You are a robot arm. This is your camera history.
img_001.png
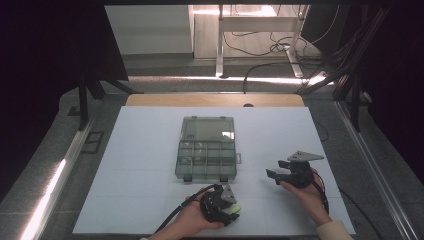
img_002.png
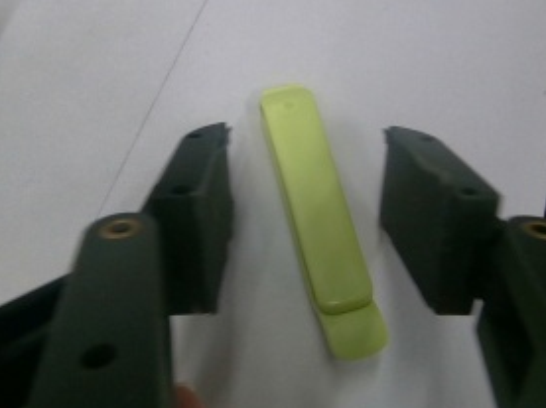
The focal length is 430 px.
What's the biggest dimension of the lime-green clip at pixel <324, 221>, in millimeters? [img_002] 67 mm
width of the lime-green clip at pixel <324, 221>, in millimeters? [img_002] 13 mm
